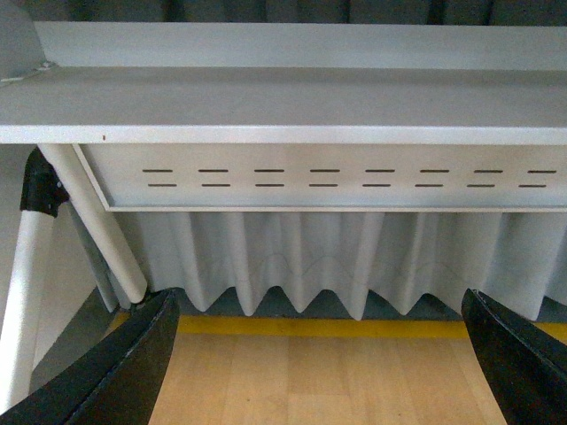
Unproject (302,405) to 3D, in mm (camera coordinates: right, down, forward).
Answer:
(36, 351, 655)

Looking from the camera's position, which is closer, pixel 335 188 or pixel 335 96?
pixel 335 96

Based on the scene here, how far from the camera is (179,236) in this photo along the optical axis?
688 millimetres

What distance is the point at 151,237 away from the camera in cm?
71.5

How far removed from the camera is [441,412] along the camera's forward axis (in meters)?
0.644

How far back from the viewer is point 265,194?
581mm

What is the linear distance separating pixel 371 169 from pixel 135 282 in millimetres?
479

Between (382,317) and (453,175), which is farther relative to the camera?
(382,317)

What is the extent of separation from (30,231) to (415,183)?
0.568 metres

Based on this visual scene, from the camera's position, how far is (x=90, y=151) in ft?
1.656

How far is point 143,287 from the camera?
69.5cm

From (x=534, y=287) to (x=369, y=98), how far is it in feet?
1.610

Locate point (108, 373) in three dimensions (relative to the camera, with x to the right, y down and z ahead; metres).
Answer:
(-0.034, 0.030, 0.068)

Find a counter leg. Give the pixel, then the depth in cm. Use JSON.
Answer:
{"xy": [93, 221], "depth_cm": 57.0}

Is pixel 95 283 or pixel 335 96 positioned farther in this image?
pixel 95 283

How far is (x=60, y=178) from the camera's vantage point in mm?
509

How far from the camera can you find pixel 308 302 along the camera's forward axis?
2.617 ft

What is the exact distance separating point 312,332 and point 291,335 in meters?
0.047
